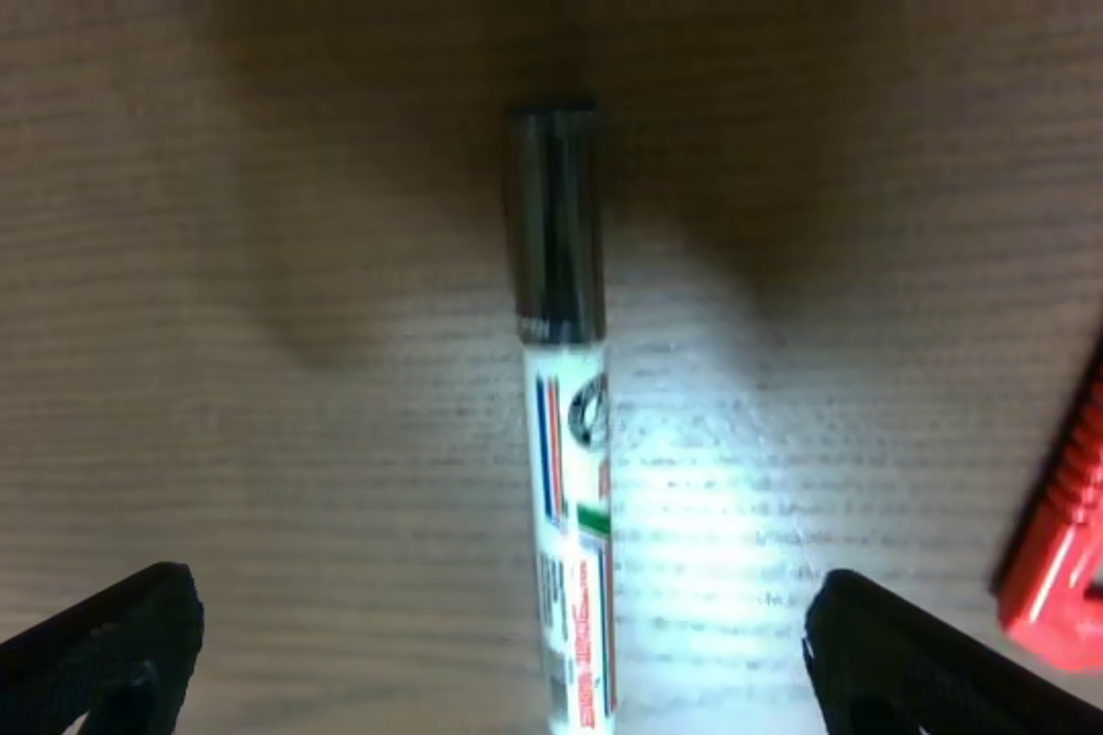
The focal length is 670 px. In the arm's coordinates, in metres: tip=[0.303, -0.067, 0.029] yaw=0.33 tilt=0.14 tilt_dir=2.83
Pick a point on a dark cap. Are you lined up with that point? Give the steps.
Dark cap: pixel (554, 215)
Where the gripper would land: (516, 464)
Error right in the picture: about 0.006 m
Error up in the picture: about 0.051 m
Picture right, in the arm's axes = (cos(yaw), sin(yaw)) = (cos(0.33), sin(0.33)) = (0.946, 0.324)
Picture up, in the arm's axes = (-sin(yaw), cos(yaw)) = (-0.324, 0.946)
Move = error right * picture right + error up * picture up = 0.006 * (0.946, 0.324) + 0.051 * (-0.324, 0.946) = (-0.011, 0.050) m
Goal = tip + move = (0.303, -0.067) + (-0.011, 0.050) = (0.292, -0.017) m
Distance to move = sqrt((-0.011)^2 + 0.050^2) = 0.051 m
Lined up (within 0.02 m)? 0.051 >= 0.02, so no
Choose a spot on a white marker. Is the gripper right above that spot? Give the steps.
White marker: pixel (568, 509)
Where the gripper would land: (516, 464)
Error right in the picture: about 0.011 m
Error up in the picture: about 0.001 m
Picture right, in the arm's axes = (cos(yaw), sin(yaw)) = (cos(0.33), sin(0.33)) = (0.946, 0.324)
Picture up, in the arm's axes = (-sin(yaw), cos(yaw)) = (-0.324, 0.946)
Move = error right * picture right + error up * picture up = 0.011 * (0.946, 0.324) + 0.001 * (-0.324, 0.946) = (0.010, 0.005) m
Goal = tip + move = (0.303, -0.067) + (0.010, 0.005) = (0.313, -0.062) m
Distance to move = sqrt(0.010^2 + 0.005^2) = 0.011 m
Lined up (within 0.02 m)? 0.011 < 0.02, so yes
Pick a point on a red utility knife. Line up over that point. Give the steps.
Red utility knife: pixel (1087, 533)
Where the gripper would land: (516, 464)
Error right in the picture: about 0.101 m
Error up in the picture: about -0.002 m
Picture right, in the arm's axes = (cos(yaw), sin(yaw)) = (cos(0.33), sin(0.33)) = (0.946, 0.324)
Picture up, in the arm's axes = (-sin(yaw), cos(yaw)) = (-0.324, 0.946)
Move = error right * picture right + error up * picture up = 0.101 * (0.946, 0.324) + (-0.002) * (-0.324, 0.946) = (0.096, 0.031) m
Goal = tip + move = (0.303, -0.067) + (0.096, 0.031) = (0.399, -0.036) m
Distance to move = sqrt(0.096^2 + 0.031^2) = 0.101 m
Lined up to begin with (within 0.02 m)? 0.101 >= 0.02, so no
